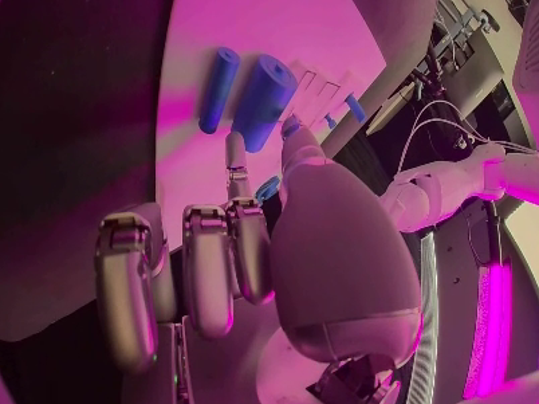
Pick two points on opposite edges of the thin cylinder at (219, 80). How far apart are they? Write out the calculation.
True size ≈ 4.8 cm
Opposite edges: (203, 131), (230, 49)
Size in pixels = √((230 − 203)² + (131 − 49)²) = 86 px
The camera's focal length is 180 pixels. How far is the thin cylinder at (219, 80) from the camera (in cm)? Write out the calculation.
Distance from the camera = focal length × true size ÷ size in pixels = 180 × 4.8 ÷ 86 = 10.0 cm
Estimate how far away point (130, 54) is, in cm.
6.4
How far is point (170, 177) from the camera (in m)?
0.155
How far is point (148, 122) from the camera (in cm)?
10.1
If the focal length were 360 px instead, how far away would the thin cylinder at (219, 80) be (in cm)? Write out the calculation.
Distance from the camera = focal length × true size ÷ size in pixels = 360 × 4.8 ÷ 86 = 20.1 cm
